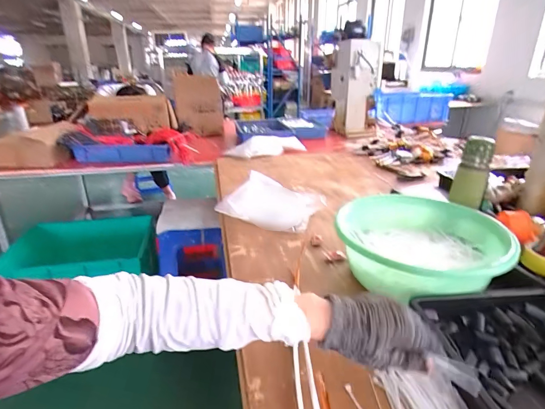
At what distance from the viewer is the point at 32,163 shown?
4.481 feet

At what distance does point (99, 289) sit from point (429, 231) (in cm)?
64.2

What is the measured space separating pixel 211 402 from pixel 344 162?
1037 mm

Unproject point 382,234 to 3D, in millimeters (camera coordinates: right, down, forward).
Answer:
(246, 66, 741)

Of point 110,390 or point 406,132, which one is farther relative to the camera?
point 406,132

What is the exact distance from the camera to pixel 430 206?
0.733 m

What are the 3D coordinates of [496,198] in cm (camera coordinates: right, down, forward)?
(59.2, -1.6, 87.6)

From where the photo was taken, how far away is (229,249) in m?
0.778

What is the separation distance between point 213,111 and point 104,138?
0.609m

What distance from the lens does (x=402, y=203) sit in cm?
75.2

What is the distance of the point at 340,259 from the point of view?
73.2cm

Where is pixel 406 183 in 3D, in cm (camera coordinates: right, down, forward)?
(49.4, -7.8, 122.1)

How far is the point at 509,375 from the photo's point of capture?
450 mm

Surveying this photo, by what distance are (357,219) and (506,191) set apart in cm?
44.2

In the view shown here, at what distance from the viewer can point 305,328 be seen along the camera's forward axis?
1.096 ft

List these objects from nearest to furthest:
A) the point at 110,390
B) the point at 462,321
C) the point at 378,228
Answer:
the point at 462,321, the point at 378,228, the point at 110,390

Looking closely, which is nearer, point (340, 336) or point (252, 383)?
point (340, 336)

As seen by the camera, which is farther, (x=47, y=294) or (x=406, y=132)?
(x=406, y=132)

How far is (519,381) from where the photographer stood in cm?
44.5

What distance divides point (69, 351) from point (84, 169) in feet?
4.344

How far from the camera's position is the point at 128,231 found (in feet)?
5.298

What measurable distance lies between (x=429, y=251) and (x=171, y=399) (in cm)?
104.0

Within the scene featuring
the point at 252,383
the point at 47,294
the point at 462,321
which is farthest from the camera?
the point at 462,321
